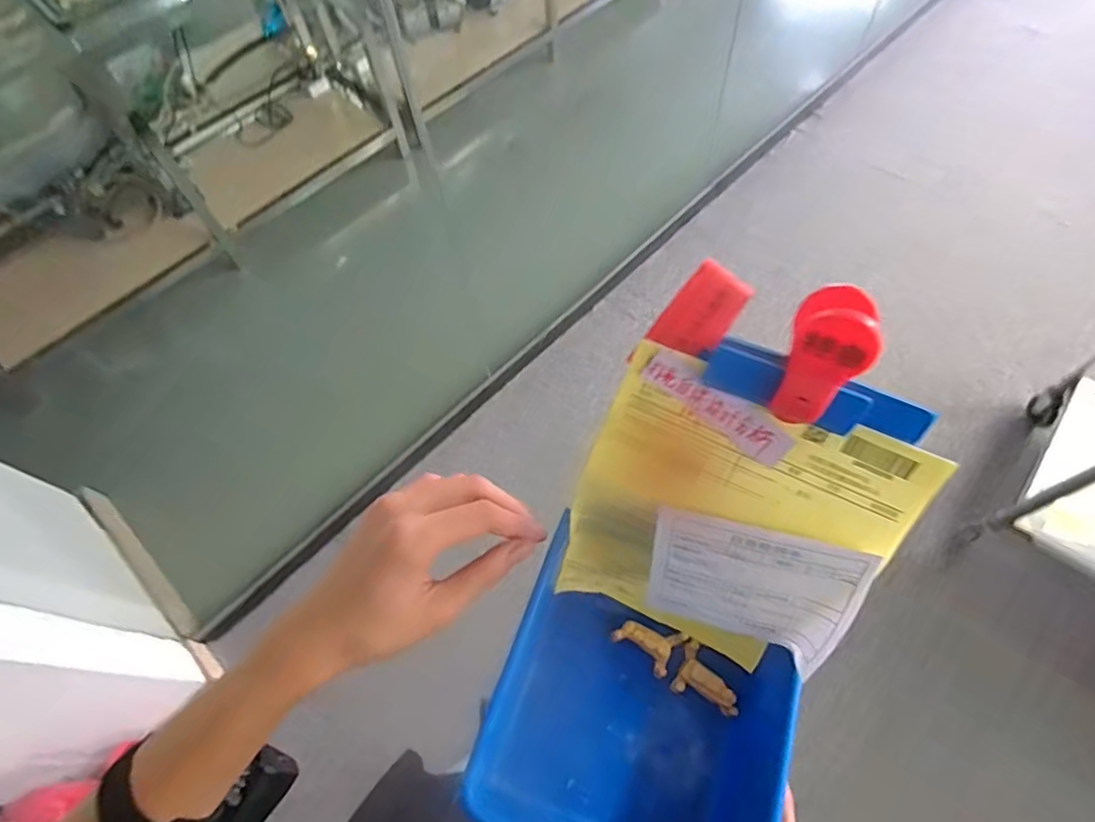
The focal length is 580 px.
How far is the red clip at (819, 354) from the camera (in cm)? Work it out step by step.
Edges: (850, 284), (810, 423)
True size ≈ 6.0 cm
Apparent size = √((850 - 810)² + (423 - 284)²) = 145 px
Distance = focal length × true size / apparent size = 580 × 6.0 / 145 = 24.0 cm
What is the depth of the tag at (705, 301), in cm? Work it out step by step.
Edges: (729, 271), (669, 348)
True size ≈ 4.3 cm
Apparent size = √((729 - 669)² + (348 - 271)²) = 98 px
Distance = focal length × true size / apparent size = 580 × 4.3 / 98 = 25.4 cm
